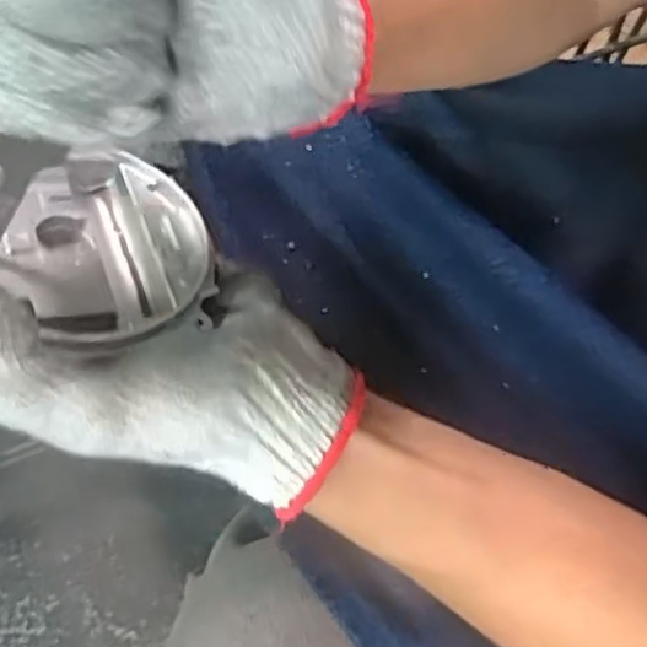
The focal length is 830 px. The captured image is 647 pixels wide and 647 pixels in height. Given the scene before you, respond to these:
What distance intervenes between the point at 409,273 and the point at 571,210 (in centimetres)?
11.7

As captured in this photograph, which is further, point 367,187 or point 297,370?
point 367,187

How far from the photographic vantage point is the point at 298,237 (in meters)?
0.40

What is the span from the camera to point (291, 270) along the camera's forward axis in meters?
0.41

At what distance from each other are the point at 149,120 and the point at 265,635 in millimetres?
210

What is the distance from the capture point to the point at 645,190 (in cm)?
46.8

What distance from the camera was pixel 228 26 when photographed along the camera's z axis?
0.19 meters

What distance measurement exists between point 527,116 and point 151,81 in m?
0.30

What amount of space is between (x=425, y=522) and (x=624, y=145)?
0.26 metres

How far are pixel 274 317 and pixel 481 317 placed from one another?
143 mm

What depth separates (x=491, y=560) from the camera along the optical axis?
32.7 centimetres

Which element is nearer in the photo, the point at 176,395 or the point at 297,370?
the point at 176,395

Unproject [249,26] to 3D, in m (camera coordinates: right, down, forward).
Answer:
(-0.018, -0.072, 0.193)

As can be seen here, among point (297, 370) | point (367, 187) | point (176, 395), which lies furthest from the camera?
point (367, 187)

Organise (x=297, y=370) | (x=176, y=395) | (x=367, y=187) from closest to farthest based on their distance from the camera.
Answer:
1. (x=176, y=395)
2. (x=297, y=370)
3. (x=367, y=187)

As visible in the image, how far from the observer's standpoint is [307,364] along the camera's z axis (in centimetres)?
30.9

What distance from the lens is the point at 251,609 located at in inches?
13.45

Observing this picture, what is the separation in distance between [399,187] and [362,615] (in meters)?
0.19

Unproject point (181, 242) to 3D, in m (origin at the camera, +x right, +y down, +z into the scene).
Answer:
(-0.056, -0.033, 0.320)

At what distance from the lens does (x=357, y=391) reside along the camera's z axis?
1.058 feet

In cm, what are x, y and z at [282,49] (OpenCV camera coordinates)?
(-1.0, -6.9, 20.1)

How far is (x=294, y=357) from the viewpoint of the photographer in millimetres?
306
